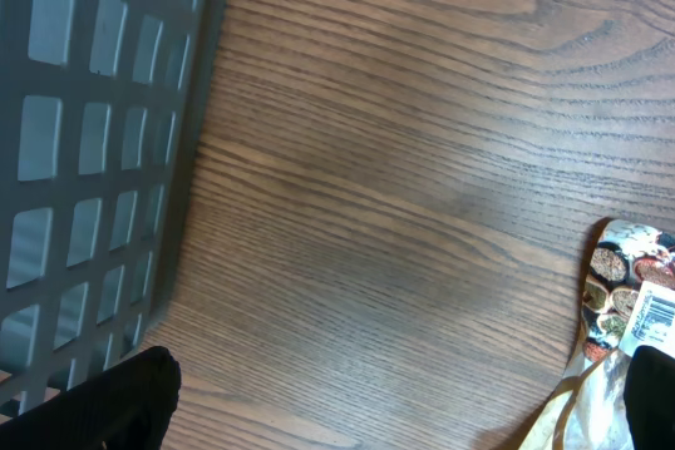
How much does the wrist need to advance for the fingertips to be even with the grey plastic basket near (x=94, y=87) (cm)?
About 7.5 centimetres.
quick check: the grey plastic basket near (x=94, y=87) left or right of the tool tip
Confirmed: left.
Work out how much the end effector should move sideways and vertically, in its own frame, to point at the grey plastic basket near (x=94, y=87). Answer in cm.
The gripper should go 10.3 centimetres left and 5.4 centimetres up.
